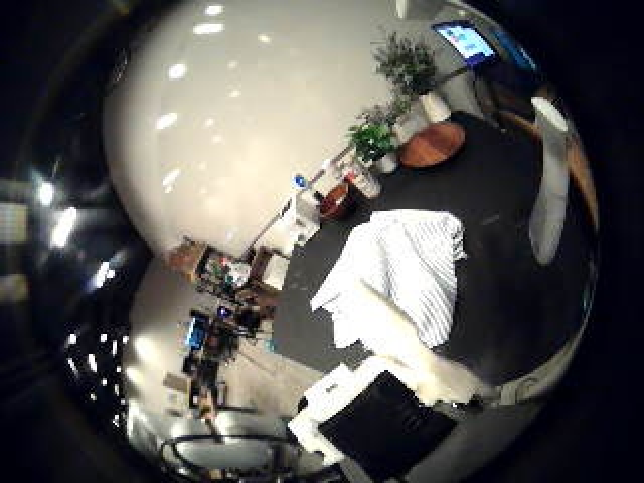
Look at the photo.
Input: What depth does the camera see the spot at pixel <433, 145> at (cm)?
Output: 40.0
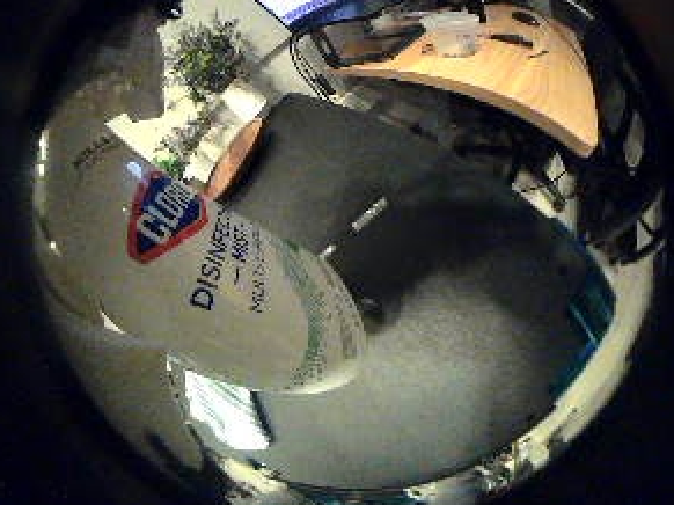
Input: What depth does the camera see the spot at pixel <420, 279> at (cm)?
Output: 13.1
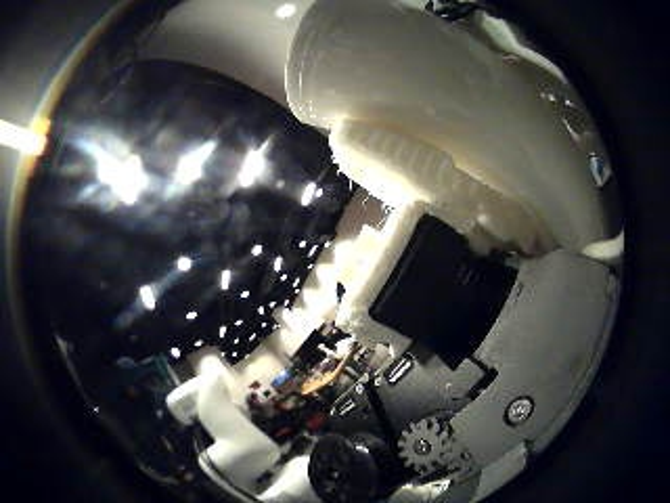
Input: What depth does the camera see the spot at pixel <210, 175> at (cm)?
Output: 237.8
